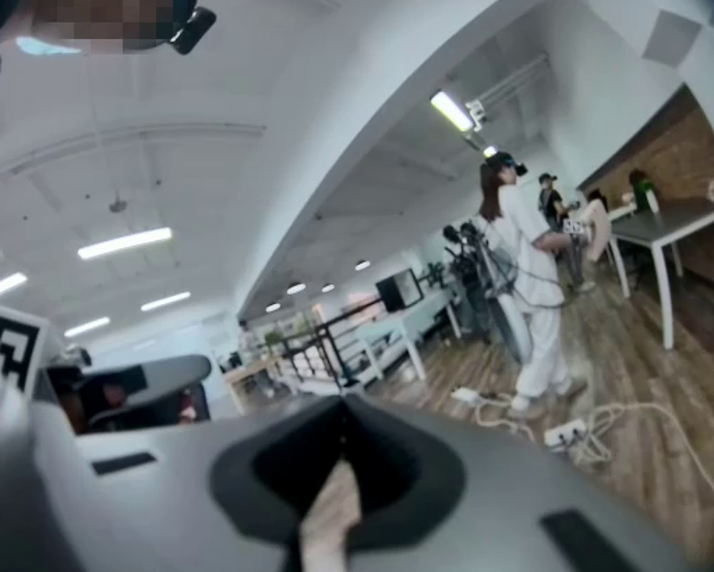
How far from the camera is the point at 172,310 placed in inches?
172.76

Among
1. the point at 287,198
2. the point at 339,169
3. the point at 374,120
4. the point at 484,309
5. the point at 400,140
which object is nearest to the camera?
the point at 374,120

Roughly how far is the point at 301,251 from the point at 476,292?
13.522 ft

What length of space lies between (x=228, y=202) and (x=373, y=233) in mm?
3923

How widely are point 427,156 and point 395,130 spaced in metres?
1.429

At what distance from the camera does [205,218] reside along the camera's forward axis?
10.453ft

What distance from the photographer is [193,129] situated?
152.1 cm

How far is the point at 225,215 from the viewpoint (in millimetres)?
3427

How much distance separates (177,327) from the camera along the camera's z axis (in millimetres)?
4370

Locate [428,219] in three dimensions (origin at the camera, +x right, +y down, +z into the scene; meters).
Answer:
(2.027, -1.863, 5.634)

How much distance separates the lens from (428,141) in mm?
3431

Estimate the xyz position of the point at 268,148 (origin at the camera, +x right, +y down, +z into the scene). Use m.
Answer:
(-1.015, -1.620, 2.079)

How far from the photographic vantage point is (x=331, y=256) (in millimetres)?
5643

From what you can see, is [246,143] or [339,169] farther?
[246,143]

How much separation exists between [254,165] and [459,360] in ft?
11.813

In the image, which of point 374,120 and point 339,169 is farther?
point 339,169

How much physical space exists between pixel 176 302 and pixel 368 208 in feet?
18.795

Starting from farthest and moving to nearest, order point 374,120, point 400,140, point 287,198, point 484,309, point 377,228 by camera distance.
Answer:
point 377,228
point 400,140
point 484,309
point 287,198
point 374,120

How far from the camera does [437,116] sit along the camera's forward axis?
9.085 feet

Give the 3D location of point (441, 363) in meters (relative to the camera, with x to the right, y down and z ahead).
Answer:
(1.037, 0.938, 2.381)

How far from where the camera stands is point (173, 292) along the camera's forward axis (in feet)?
14.749

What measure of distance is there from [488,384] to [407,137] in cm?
373.5
